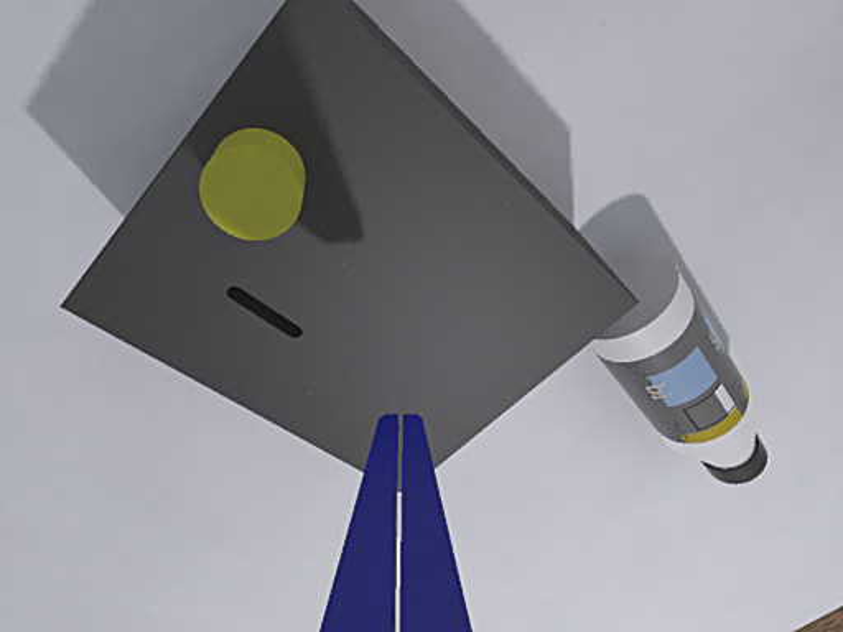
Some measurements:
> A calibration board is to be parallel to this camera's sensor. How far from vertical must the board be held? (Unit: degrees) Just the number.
57
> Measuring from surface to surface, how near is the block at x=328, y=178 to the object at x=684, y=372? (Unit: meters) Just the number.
0.022
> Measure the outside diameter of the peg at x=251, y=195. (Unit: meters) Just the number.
0.024
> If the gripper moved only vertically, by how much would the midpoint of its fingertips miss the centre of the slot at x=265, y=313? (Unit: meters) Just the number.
0.037
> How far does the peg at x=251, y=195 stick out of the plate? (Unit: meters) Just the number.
0.015
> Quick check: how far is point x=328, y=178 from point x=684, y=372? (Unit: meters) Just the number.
0.161
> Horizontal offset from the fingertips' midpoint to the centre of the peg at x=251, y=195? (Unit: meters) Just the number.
0.058
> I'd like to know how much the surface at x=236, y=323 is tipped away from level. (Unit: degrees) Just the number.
0
